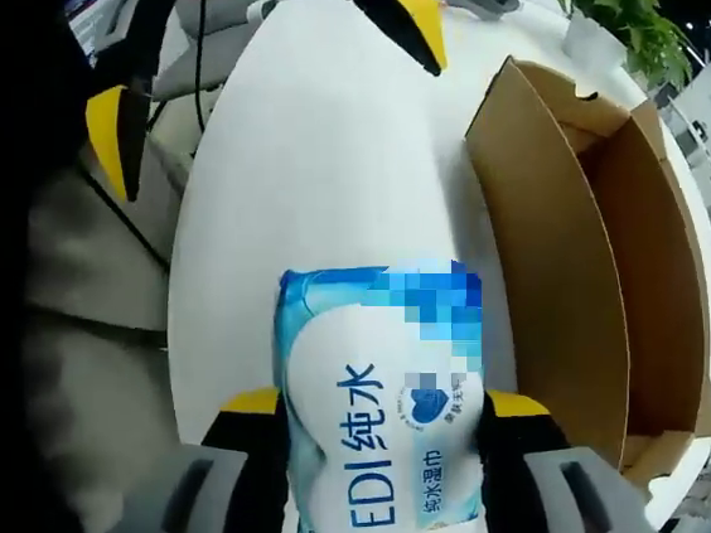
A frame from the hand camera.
Now determine: pixel column 591, row 300 or pixel column 375, row 177, which is farther from the camera? Pixel column 375, row 177
Between pixel column 373, row 454 and pixel column 436, row 479, what's the distance, in centimetres? 2.9 cm
In this picture, how far from the camera is pixel column 300, row 316, in centimetres? 9.8 cm
How far does pixel column 373, row 454 lie from the point of view of this shot, in centimetres? 7.6 cm
How far is pixel column 436, row 479 from me, looking through this camera, in centimetres? 7.3 cm
Estimate the real-world distance between pixel column 325, row 479 and pixel column 375, row 177. [centimetres] 17.6 cm
From where this photo was taken, how far away is pixel column 420, row 469, in centimetres? 7.5 cm
